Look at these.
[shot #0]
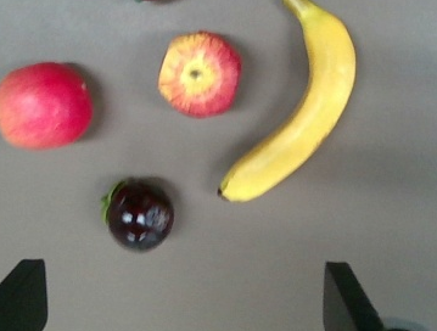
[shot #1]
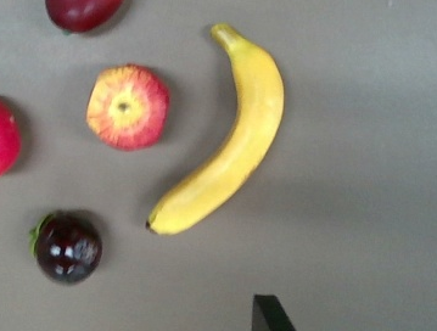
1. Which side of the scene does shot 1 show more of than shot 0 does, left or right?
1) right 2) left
1
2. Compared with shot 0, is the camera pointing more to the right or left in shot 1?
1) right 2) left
1
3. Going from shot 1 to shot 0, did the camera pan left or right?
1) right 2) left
2
